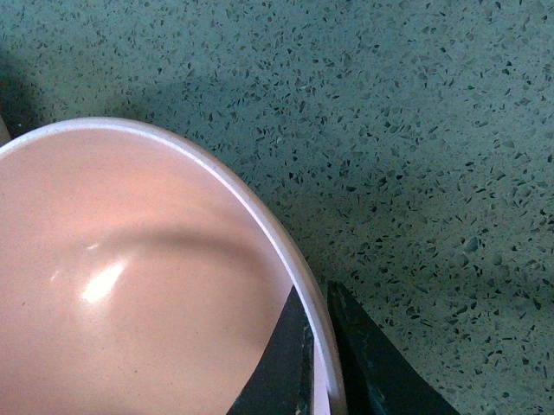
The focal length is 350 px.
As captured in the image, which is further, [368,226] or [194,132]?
[194,132]

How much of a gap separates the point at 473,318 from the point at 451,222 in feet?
0.105

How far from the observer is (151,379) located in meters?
0.131

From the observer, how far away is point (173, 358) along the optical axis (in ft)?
0.425

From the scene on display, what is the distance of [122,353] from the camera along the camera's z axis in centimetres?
13.5

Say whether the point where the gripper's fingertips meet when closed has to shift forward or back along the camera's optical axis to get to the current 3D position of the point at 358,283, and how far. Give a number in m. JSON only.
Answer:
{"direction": "forward", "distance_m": 0.022}

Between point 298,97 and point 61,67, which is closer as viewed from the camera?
point 298,97

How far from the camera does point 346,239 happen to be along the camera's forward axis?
0.412ft

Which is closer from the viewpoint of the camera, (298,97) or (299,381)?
(299,381)

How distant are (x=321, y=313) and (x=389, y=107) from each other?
82 millimetres

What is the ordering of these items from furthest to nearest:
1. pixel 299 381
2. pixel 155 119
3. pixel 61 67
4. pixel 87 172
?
pixel 61 67 > pixel 155 119 > pixel 87 172 > pixel 299 381

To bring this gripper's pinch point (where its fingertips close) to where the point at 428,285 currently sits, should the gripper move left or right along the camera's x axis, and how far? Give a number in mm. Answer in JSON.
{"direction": "right", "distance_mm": 43}

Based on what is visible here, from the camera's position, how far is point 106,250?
0.439 ft

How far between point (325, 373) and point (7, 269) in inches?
4.75

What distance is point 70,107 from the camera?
0.555 ft

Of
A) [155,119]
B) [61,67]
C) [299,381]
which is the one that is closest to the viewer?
[299,381]

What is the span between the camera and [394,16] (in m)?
0.123

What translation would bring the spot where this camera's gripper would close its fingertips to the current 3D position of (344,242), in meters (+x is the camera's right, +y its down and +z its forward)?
(0.017, -0.011, 0.025)

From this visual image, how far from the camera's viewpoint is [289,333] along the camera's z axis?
0.074 m

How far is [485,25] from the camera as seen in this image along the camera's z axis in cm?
11.3

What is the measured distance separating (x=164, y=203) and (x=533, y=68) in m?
0.128

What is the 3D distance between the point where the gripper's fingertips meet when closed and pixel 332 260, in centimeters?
2.9

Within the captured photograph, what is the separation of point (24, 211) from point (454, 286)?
0.478ft

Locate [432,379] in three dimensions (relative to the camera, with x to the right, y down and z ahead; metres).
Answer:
(0.052, 0.056, 0.114)

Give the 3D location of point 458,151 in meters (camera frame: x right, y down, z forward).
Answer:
(0.061, -0.020, 0.115)

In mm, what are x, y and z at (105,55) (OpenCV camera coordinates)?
(-83, -75, 165)

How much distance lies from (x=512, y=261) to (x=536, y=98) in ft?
0.171
